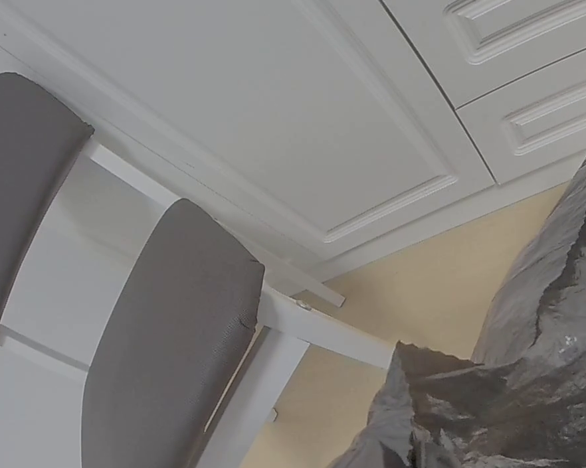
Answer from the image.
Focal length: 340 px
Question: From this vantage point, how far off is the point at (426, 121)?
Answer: 45.2 centimetres

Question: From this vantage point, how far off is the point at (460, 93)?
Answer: 40.7 centimetres

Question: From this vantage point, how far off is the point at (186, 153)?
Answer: 56.1 centimetres

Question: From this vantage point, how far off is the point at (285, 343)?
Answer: 28.5 centimetres

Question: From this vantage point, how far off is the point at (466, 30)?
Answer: 33.9 centimetres

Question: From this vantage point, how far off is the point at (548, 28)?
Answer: 30.5 centimetres

